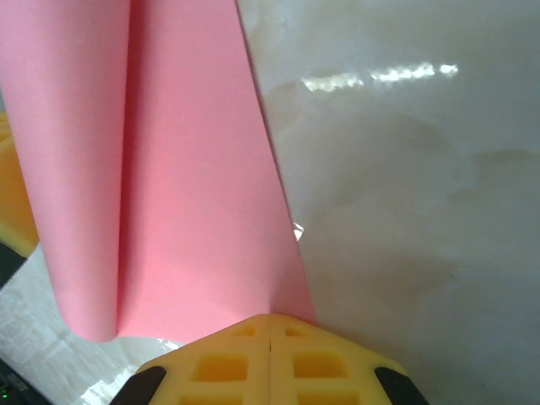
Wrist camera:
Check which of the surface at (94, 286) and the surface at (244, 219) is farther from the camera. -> the surface at (94, 286)
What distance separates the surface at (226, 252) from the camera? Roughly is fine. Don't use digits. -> nine centimetres
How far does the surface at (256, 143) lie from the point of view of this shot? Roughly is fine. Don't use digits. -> seven centimetres
